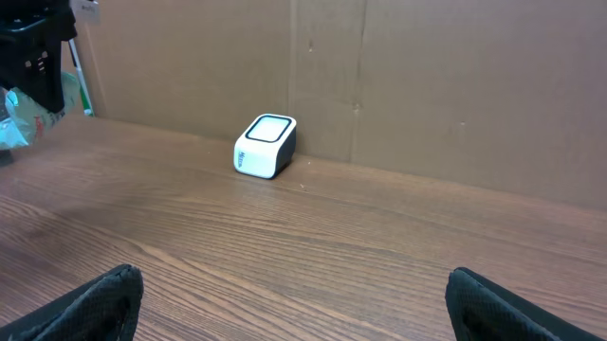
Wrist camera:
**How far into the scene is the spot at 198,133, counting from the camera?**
80.3 cm

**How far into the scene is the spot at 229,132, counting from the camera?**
75.9 cm

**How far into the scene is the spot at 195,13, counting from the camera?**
67.4 cm

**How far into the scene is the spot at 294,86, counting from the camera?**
64.0 cm

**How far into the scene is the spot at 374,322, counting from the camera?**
29.7 cm

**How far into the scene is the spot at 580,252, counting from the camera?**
40.2 cm

